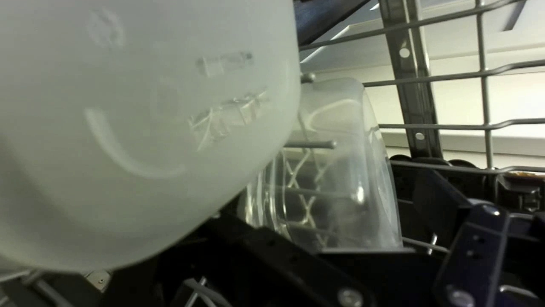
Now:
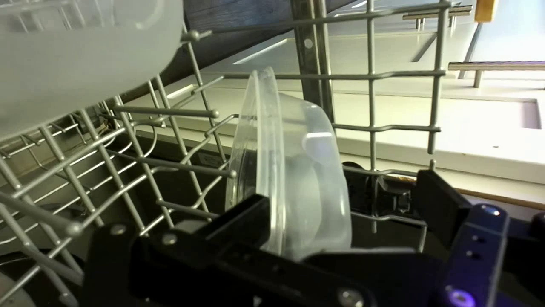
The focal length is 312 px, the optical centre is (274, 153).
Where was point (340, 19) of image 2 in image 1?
[440, 19]
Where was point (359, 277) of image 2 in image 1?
on the gripper
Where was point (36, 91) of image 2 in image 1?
[233, 185]
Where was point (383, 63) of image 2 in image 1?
[469, 35]
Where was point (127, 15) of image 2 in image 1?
[273, 90]
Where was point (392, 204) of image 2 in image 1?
[518, 203]
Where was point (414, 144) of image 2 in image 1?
[531, 129]
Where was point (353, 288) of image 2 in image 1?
on the gripper
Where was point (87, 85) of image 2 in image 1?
[259, 165]
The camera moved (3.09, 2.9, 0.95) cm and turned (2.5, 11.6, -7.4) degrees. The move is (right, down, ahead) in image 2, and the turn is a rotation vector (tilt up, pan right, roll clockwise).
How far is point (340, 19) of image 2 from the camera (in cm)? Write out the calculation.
Match in image 1: (440, 19)
Lens distortion: small
Corrected for the turn = (440, 19) rotated by (-2.5, -11.6, 7.4) degrees = (377, 61)
Shift in y = 61 - 19 = 42 px
Pixels from centre = 61 - 153 = -92 px
Depth = (focal length * move down - pixels from centre * move ahead) / shift = (312 * 2.9 - (-92) * 0.95) / 42 = (904.8 - (-87.4)) / 42 = 992.2 / 42 = 23.6 cm
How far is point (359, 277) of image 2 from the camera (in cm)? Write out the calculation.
Match in image 1: it moves with the camera, so can't triangulate
Depth: about 8.5 cm
